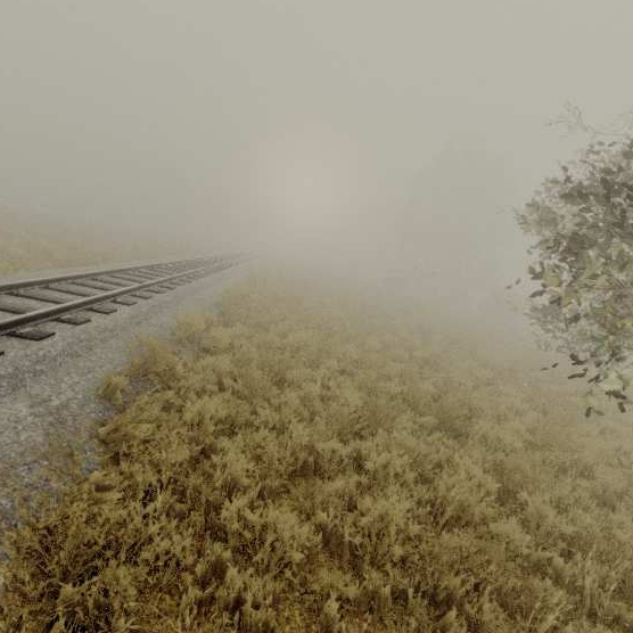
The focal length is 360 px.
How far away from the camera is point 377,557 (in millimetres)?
3624

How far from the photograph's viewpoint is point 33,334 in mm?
5406

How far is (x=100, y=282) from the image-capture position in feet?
33.7

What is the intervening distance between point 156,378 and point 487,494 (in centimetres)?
518

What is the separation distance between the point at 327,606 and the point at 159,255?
21465 mm

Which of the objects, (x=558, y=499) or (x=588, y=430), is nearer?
(x=558, y=499)

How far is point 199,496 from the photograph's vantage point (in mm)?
3726

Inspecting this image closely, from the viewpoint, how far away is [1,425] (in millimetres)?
3531

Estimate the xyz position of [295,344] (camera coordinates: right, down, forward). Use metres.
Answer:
(-0.57, 0.74, 9.69)

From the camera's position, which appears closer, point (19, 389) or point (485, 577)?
point (485, 577)

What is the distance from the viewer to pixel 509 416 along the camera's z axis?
26.4 ft

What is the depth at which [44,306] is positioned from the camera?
7.00 m

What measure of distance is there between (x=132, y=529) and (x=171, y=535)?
13.0 inches

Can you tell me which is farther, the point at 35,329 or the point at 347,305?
the point at 347,305

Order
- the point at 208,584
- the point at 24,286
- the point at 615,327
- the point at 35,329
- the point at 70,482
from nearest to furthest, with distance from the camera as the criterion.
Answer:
the point at 208,584, the point at 70,482, the point at 615,327, the point at 35,329, the point at 24,286

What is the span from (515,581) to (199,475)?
3.38 metres

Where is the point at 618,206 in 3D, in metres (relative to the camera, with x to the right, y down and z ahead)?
(4.53, -1.66, 5.63)

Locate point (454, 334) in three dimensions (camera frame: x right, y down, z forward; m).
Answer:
(6.98, 0.88, 18.74)

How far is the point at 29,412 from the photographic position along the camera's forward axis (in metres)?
3.83

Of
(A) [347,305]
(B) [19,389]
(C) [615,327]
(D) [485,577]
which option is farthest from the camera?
(A) [347,305]

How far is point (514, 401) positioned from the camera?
28.5 ft

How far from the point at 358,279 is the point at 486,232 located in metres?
17.2
